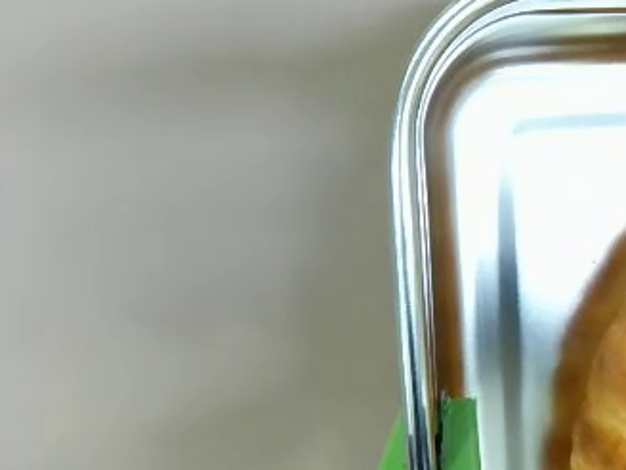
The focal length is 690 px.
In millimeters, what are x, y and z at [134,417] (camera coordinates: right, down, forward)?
(-49, 48, 179)

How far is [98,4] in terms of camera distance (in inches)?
6.46

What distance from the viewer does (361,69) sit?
162 mm

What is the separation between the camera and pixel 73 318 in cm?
17.6

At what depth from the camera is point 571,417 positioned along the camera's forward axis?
0.16m

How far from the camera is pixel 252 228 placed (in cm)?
16.9

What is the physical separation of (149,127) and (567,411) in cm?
12.7

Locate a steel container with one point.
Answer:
(407, 157)

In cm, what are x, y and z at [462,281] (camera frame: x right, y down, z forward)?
(3.5, 1.1, 16.0)

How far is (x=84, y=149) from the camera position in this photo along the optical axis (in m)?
0.17

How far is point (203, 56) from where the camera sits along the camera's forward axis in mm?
164

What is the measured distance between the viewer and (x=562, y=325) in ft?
0.52

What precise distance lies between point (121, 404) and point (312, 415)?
52 mm

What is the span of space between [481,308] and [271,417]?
0.06 m

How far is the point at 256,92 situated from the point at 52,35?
5.7cm
